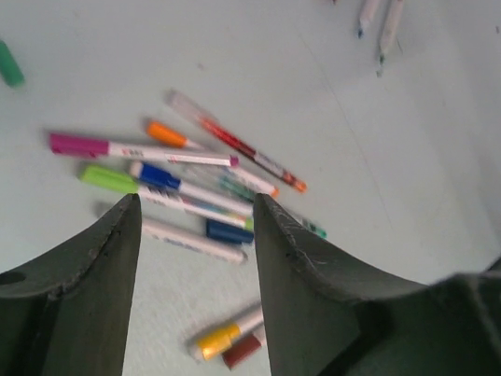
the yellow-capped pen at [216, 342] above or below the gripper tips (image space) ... Below
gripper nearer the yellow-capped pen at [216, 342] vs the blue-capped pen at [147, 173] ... The blue-capped pen
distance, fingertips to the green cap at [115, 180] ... 153 millimetres
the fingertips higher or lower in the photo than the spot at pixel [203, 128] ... Lower
